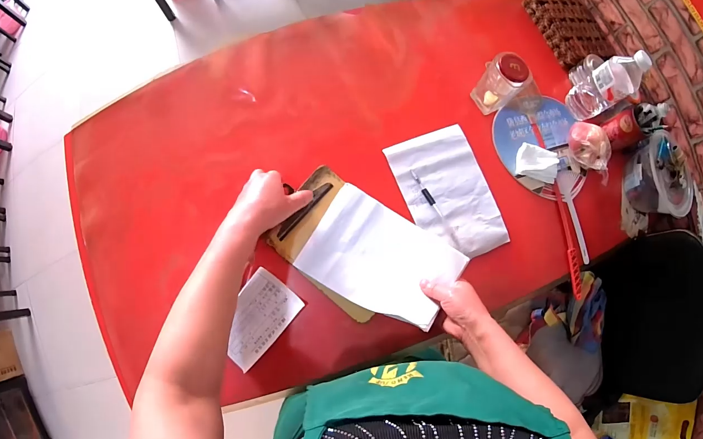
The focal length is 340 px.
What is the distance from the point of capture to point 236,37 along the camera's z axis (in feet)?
4.317

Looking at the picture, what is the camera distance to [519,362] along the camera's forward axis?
351mm

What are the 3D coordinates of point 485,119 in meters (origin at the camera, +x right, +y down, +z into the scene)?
(0.236, -0.180, 0.556)

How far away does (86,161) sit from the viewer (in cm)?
49.7

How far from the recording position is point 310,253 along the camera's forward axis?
492 mm

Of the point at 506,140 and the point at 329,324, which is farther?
the point at 506,140

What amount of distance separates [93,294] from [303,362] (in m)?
0.404

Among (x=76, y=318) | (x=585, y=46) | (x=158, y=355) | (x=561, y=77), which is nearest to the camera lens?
(x=158, y=355)

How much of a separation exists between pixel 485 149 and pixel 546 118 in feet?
0.576

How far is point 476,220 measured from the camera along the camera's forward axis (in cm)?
52.8

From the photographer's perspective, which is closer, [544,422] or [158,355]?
[544,422]

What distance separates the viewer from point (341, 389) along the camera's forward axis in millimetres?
302

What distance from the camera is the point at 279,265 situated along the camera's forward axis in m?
0.503

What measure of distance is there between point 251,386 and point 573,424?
0.453m

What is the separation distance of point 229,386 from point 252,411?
2.50 inches

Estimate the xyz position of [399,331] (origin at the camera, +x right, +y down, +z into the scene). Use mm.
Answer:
(76, 171, 505)

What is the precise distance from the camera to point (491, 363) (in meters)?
0.373

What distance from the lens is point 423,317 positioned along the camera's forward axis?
43.9 centimetres

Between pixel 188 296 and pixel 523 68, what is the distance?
0.540 metres

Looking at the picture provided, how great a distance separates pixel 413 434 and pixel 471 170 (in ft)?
1.460

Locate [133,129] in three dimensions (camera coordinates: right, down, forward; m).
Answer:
(-0.385, -0.172, 0.510)

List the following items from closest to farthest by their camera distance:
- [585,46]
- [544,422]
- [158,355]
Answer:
[544,422]
[158,355]
[585,46]

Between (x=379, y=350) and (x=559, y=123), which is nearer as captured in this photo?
(x=379, y=350)
